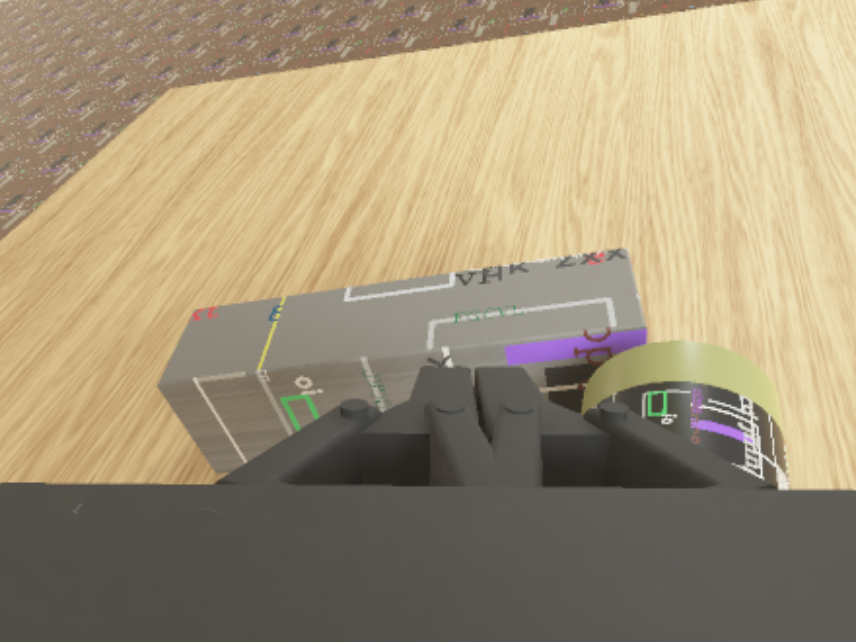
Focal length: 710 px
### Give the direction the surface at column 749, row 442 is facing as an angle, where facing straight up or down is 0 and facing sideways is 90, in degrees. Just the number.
37

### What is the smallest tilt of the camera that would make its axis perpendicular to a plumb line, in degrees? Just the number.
38

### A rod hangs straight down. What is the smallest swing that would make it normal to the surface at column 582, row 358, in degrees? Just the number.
90

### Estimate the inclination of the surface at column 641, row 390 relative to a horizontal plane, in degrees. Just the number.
19

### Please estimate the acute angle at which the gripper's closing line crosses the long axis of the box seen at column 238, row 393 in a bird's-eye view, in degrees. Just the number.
4

